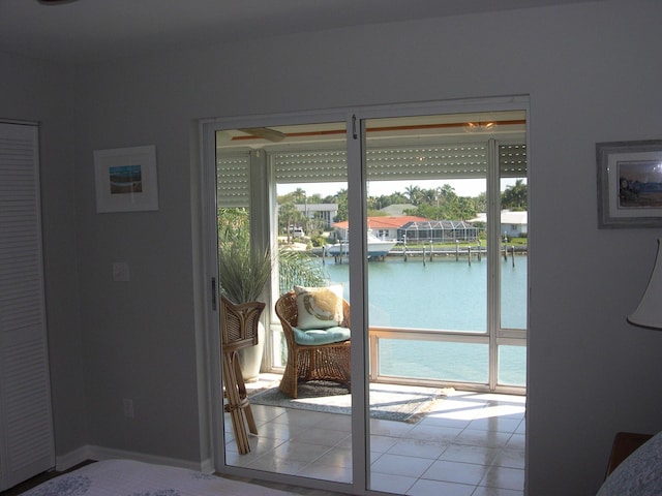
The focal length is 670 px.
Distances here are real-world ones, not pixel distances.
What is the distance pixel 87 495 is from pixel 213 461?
200 cm

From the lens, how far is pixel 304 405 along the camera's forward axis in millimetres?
3695

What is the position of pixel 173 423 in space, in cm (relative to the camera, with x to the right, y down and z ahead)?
(-94, 104, 396)

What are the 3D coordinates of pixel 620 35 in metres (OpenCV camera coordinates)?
(1.28, -0.94, 2.95)

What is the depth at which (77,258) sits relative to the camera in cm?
416

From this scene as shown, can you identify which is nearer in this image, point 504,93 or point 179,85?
point 504,93

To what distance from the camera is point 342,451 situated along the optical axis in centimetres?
365

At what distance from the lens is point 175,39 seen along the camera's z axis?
3.55 m

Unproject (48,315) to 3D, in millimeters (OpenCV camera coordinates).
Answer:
(-1682, 403, 3957)

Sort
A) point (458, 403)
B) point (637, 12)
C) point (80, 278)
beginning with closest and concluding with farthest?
point (637, 12) < point (458, 403) < point (80, 278)

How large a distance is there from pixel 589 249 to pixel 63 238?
2992 millimetres

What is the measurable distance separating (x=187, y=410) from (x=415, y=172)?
192 cm

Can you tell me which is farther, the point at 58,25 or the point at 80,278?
the point at 80,278

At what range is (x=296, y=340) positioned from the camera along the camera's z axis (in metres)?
3.68

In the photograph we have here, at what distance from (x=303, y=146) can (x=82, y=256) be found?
1.62 metres

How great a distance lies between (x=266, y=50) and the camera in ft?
11.7

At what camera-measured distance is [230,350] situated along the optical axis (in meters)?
3.89

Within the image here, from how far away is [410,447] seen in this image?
11.8 feet

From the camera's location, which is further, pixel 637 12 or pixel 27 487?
pixel 27 487

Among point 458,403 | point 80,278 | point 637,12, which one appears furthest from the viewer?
point 80,278

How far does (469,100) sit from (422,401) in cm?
157

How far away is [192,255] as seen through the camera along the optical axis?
12.5 feet

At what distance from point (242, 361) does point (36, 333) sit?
1219mm
